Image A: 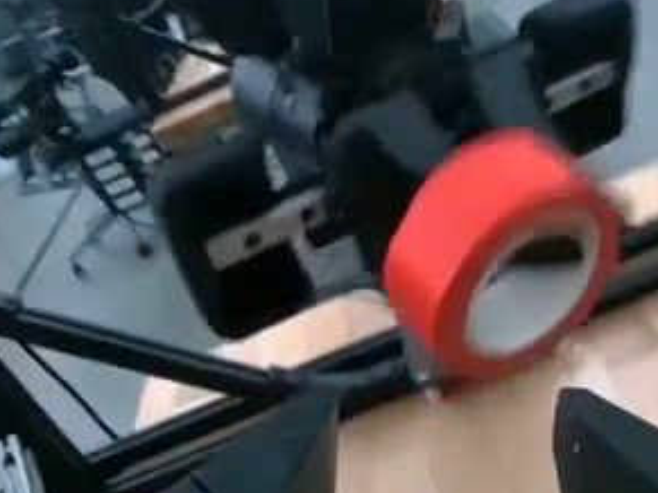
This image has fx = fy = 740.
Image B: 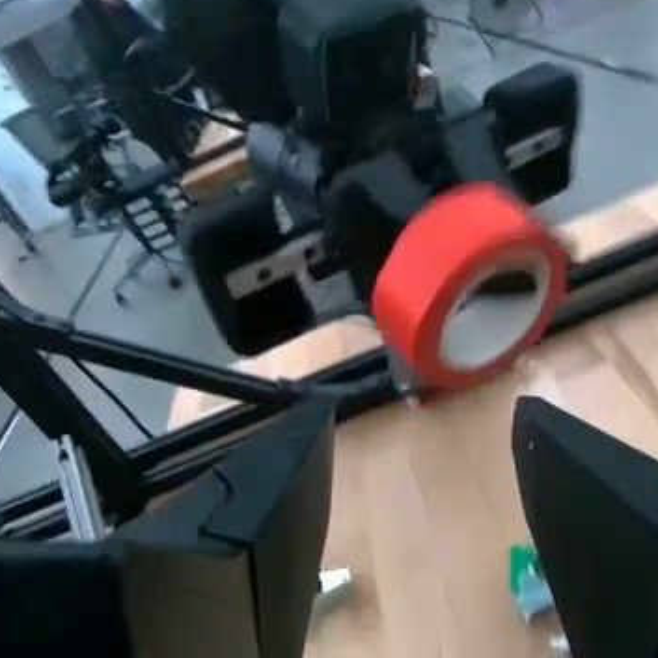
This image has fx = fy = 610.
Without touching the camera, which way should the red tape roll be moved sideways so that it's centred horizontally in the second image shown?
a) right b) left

b

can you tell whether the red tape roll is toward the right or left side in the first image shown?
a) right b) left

a

